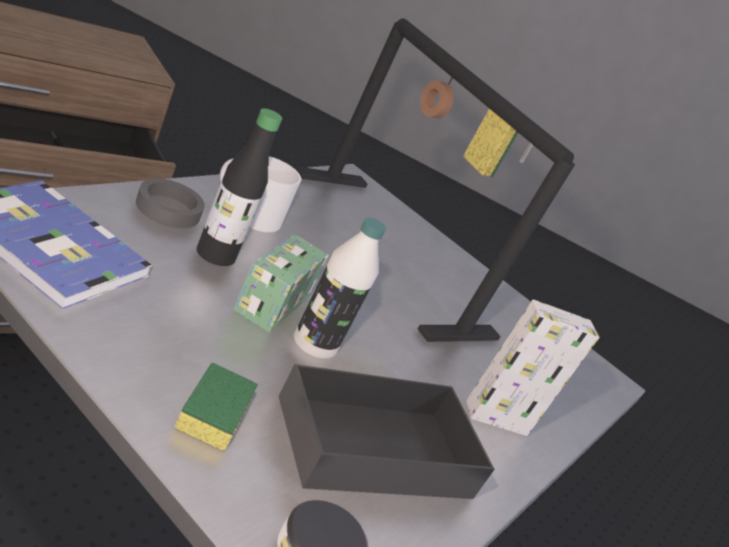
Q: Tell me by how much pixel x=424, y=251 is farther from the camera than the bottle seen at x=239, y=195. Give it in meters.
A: around 0.392 m
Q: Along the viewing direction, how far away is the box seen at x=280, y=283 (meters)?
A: around 0.981 m
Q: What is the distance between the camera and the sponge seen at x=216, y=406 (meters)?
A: around 0.814 m
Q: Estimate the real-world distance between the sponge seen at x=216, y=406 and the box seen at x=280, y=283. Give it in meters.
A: around 0.217 m
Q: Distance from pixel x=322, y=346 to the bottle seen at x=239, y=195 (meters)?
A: around 0.235 m
